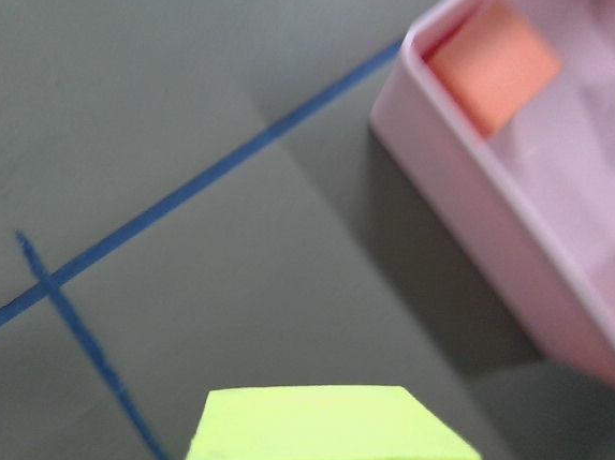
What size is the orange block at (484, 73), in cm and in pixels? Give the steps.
Physical span ≈ 6.3 cm
Edges: (456, 99), (533, 30)
Span in the image = √((533 - 456)² + (99 - 30)²) = 103 px
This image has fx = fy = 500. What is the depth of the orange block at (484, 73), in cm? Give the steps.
Depth = focal length · physical span / span in the image = 500 · 6.3 / 103 = 30.6 cm
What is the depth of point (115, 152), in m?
0.322
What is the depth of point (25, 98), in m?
0.320
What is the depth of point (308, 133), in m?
0.336
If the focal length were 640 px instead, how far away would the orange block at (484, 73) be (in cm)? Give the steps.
Depth = focal length · physical span / span in the image = 640 · 6.3 / 103 = 39.1 cm
